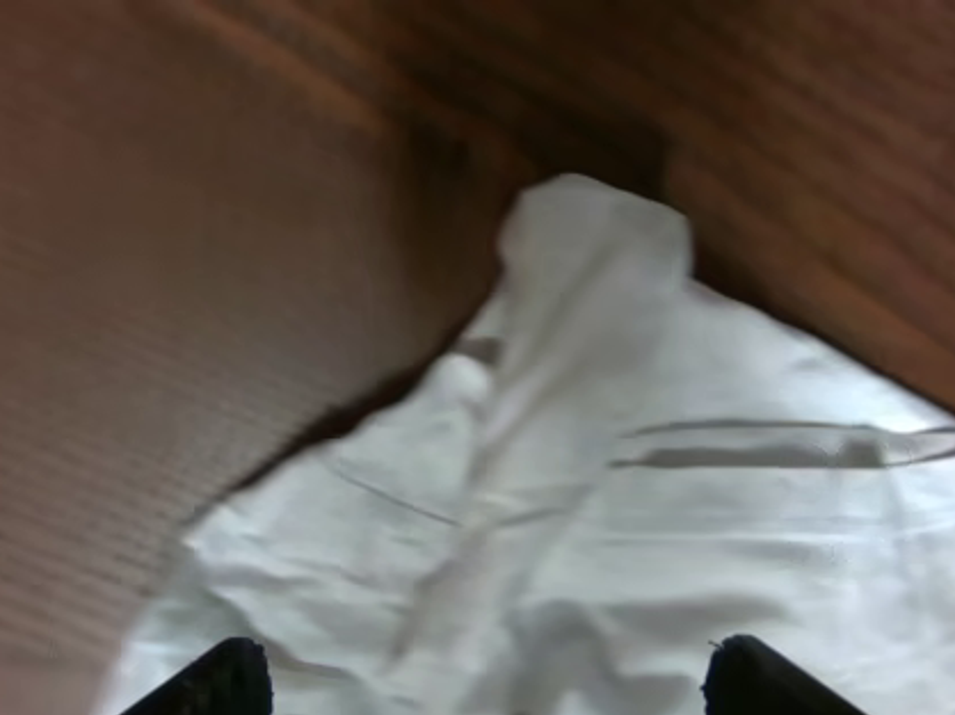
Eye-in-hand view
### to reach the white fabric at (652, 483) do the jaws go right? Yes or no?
yes

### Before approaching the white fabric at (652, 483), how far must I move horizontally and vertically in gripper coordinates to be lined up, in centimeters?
Move 4.9 centimeters right and 4.7 centimeters down.

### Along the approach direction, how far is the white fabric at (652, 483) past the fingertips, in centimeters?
12.3 centimeters ahead.

